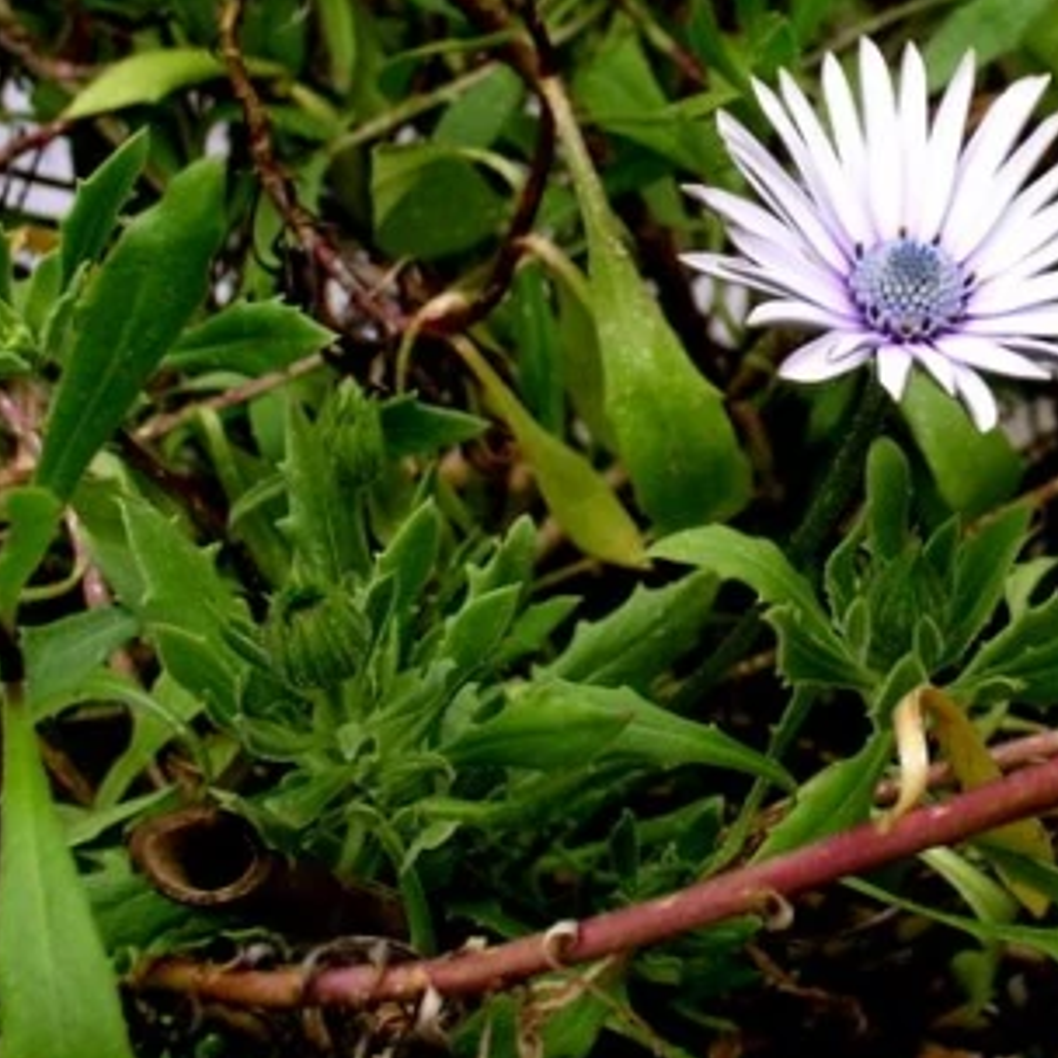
1. Please tell me how long the flower petal at column 882, row 144 is. No need to be exact. Don't use digits.
three centimetres
